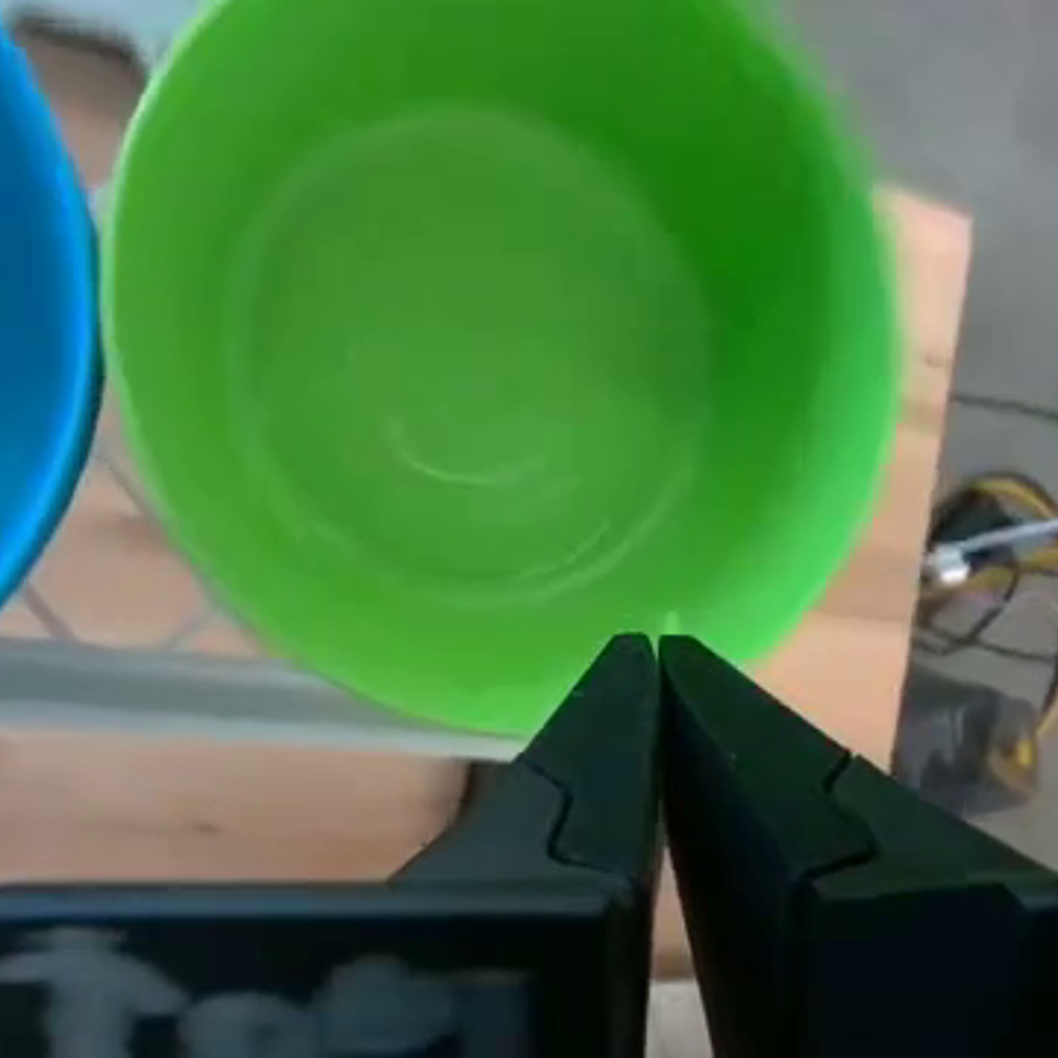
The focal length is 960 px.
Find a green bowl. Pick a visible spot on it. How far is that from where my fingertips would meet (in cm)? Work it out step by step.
Where the fingertips would meet: at (683, 690), depth ≈ 10.9 cm
Green bowl: at (504, 324), depth ≈ 17.4 cm
Ahead = object depth − fingertip depth = 17.4 − 10.9 = 6.5 cm
Right of the fingertips ≈ -2.6 cm
Down from the fingertips ≈ -5.5 cm
Distance = √(ahead² + right² + down²) = √(6.5² + (-2.6)² + (-5.5)²) = 8.9 cm
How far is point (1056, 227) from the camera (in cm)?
154.9
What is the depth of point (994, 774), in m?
1.443
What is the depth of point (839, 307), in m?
0.167
